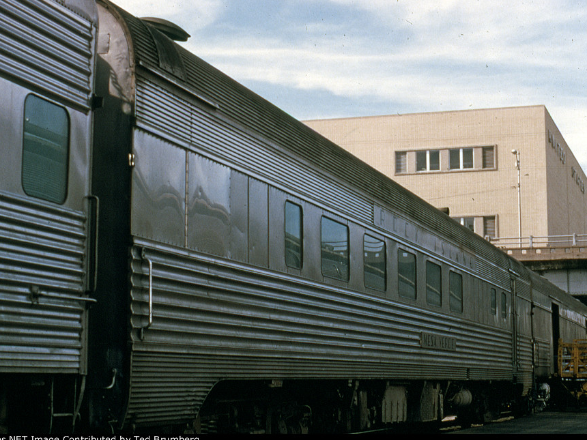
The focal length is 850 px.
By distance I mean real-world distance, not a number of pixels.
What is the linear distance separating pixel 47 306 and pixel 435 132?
47591mm

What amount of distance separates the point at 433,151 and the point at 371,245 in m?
41.1

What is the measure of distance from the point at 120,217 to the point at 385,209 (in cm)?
646

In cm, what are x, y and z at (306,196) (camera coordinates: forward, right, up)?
(943, 15, 26)

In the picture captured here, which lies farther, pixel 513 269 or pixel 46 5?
pixel 513 269

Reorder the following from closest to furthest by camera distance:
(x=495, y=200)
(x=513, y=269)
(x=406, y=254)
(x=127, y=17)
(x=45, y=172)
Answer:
1. (x=45, y=172)
2. (x=127, y=17)
3. (x=406, y=254)
4. (x=513, y=269)
5. (x=495, y=200)

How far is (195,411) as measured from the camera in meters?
6.94

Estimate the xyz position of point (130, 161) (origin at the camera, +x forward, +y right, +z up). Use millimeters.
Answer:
(6257, -1207, 434)

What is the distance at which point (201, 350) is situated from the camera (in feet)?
22.9

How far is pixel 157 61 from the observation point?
22.2 feet

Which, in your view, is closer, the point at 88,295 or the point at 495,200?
the point at 88,295

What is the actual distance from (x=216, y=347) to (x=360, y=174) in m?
4.87

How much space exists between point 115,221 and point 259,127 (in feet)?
8.91

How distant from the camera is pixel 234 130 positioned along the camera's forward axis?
8006mm

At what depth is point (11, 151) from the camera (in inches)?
208

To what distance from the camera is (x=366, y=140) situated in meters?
52.5

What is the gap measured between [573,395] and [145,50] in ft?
73.8

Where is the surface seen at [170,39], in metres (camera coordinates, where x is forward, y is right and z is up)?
(7.35, -1.07, 1.56)

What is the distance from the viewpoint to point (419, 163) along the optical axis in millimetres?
51782

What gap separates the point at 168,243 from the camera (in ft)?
21.9

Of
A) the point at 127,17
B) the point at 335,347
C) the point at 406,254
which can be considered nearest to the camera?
the point at 127,17

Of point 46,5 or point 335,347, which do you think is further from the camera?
point 335,347

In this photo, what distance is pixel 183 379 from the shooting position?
6.74 metres
